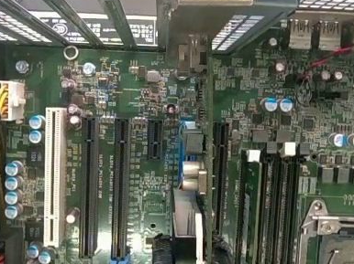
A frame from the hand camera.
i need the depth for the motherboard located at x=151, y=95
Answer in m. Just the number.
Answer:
0.228
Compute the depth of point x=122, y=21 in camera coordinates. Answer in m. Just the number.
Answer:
0.158
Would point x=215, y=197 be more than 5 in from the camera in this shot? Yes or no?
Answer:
yes
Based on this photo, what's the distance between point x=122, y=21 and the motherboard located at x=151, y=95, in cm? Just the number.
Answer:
7.5
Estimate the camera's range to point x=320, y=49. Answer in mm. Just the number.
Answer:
217
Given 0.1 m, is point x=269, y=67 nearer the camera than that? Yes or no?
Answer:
no
